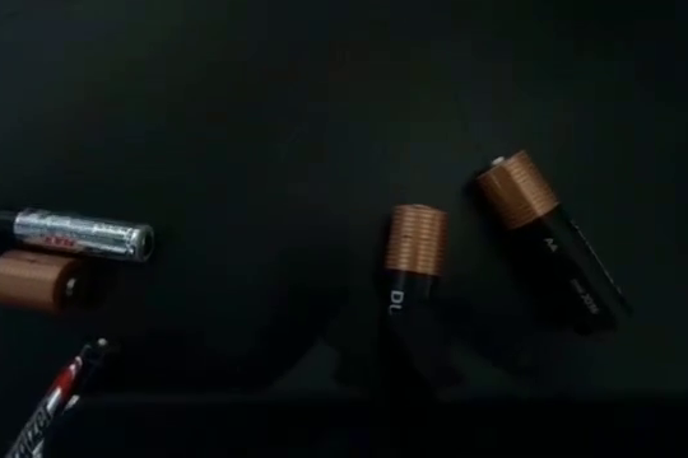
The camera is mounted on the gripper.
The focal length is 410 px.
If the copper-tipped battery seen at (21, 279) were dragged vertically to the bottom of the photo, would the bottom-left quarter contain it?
yes

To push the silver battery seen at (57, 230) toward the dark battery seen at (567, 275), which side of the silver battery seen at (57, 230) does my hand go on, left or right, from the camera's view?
left

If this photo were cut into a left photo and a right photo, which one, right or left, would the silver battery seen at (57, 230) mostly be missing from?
right

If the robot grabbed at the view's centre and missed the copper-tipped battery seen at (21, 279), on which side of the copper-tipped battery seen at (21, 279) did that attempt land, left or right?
right

